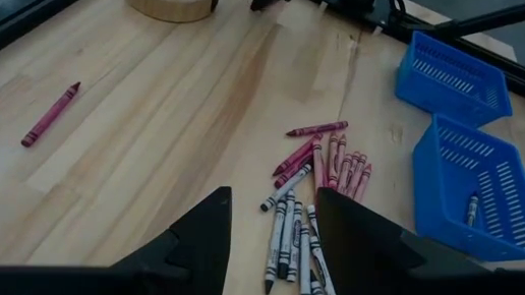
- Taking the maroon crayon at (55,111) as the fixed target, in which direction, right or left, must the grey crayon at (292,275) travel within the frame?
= left
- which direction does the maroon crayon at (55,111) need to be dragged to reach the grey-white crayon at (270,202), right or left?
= right
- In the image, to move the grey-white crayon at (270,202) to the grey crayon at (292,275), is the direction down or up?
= down
